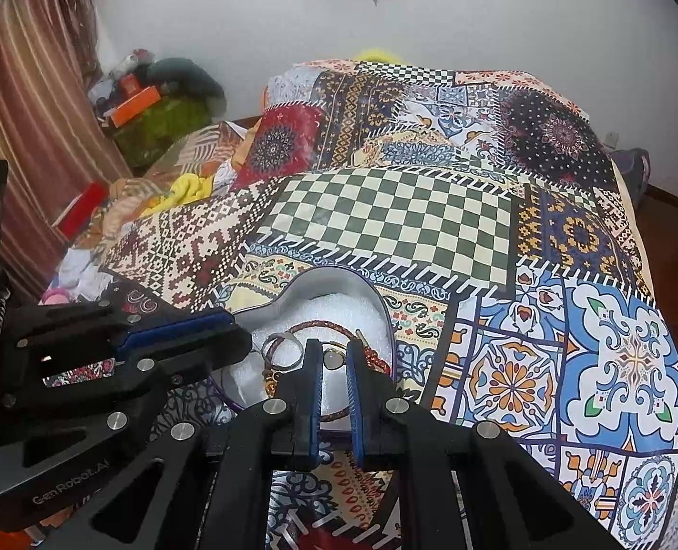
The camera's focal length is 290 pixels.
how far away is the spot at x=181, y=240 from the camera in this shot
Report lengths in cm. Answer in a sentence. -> Looking through the camera, the spot at x=181, y=240 is about 27.2 centimetres away.
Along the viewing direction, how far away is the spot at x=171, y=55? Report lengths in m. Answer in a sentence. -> The spot at x=171, y=55 is at a depth of 1.177 metres.
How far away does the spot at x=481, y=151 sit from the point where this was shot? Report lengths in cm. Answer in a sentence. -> The spot at x=481, y=151 appears at a camera distance of 42.6 centimetres.
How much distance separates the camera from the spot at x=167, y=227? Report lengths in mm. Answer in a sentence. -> In camera coordinates, the spot at x=167, y=227 has a depth of 290 millimetres.
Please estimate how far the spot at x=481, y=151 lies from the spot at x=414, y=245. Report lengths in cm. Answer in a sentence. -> The direct distance between the spot at x=481, y=151 and the spot at x=414, y=245 works out to 33.9 centimetres.
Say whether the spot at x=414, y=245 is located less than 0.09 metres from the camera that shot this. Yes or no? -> no
